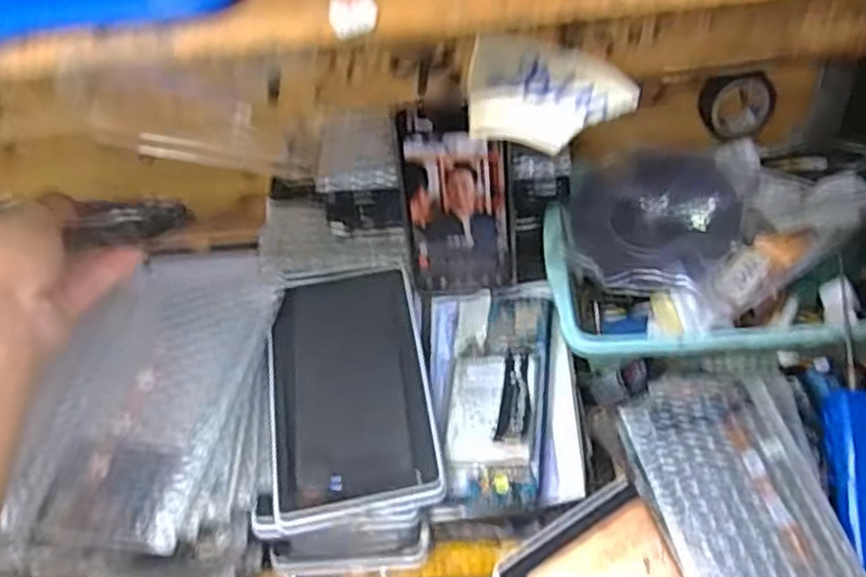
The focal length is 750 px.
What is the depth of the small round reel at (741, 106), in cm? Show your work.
Endpoints: (696, 105), (776, 105)
Real size ≈ 6.3 cm
Size in pixels = 776 − 696 = 80 px
Distance = focal length × real size / size in pixels = 750 × 6.3 / 80 = 59.1 cm
